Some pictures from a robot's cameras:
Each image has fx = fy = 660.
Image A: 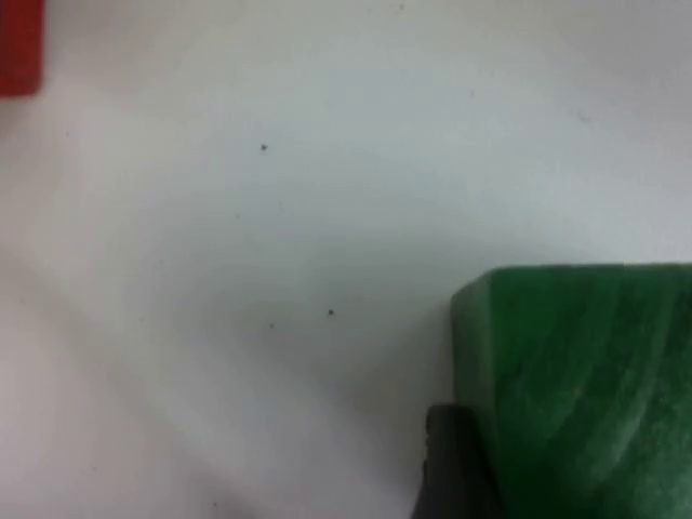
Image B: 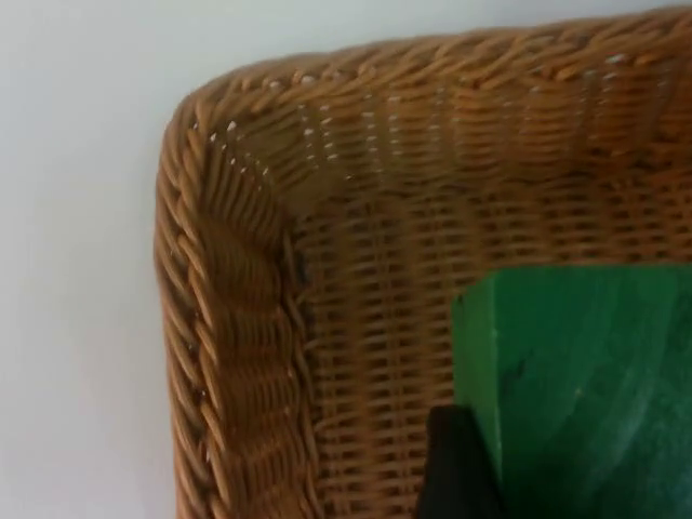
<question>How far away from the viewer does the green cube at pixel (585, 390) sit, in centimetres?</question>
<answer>8.7</answer>
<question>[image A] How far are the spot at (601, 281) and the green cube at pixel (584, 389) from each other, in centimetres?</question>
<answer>1.5</answer>
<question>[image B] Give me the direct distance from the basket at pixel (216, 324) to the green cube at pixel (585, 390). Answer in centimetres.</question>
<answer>12.3</answer>
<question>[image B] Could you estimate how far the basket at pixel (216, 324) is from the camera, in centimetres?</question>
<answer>18.9</answer>
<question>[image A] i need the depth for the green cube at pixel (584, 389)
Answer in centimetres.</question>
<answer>9.0</answer>
